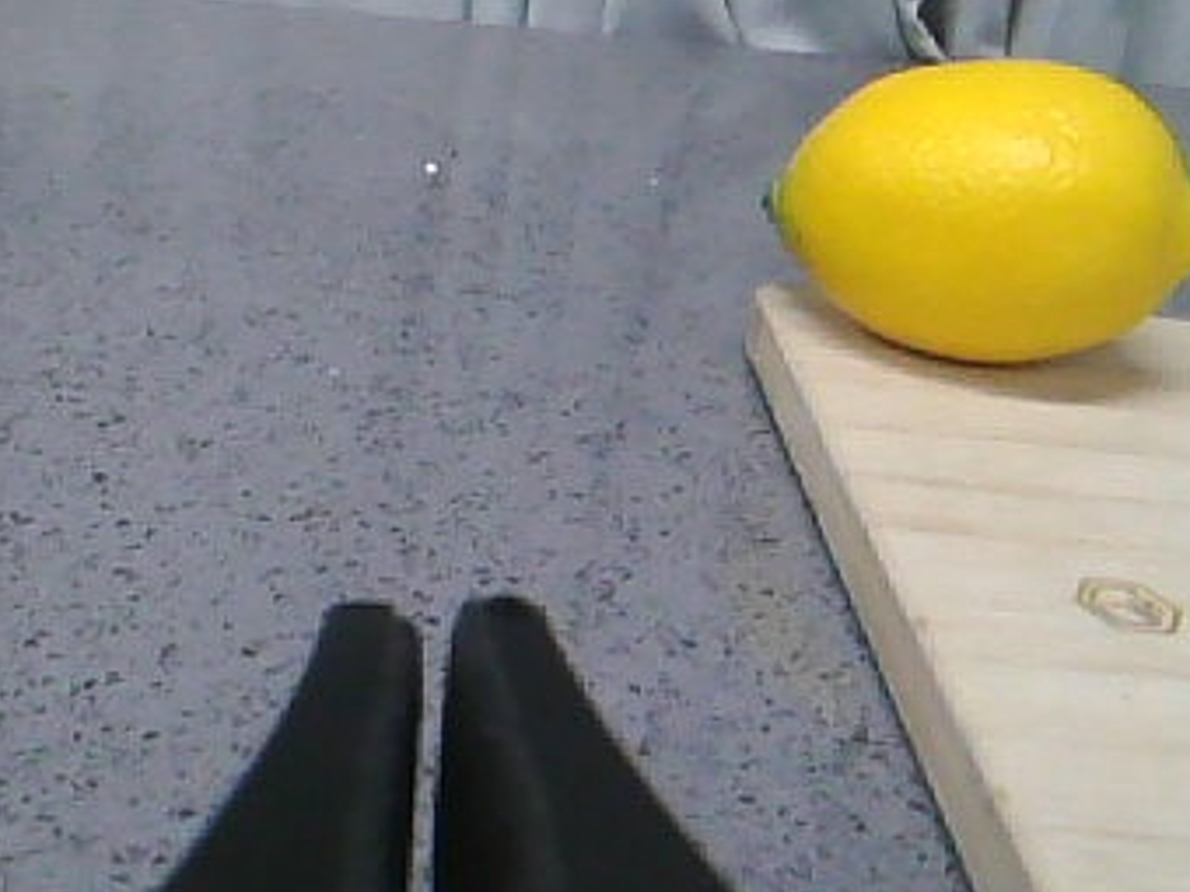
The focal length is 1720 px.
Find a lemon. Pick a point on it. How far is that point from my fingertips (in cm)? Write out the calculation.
Where the fingertips would meet: pixel (430, 727), depth: about 11.6 cm
Lemon: pixel (992, 215), depth: about 35.6 cm
Ahead = object depth - fingertip depth = 35.6 - 11.6 = 24.0 cm
Right of the fingertips: about 11.5 cm
Down from the fingertips: about -3.8 cm
Total distance = sqrt(ahead^2 + right^2 + down^2) = sqrt(24.0^2 + 11.5^2 + (-3.8)^2) = 26.9 cm
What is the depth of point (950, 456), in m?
0.343
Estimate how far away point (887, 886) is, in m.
0.252
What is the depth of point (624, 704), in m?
0.288
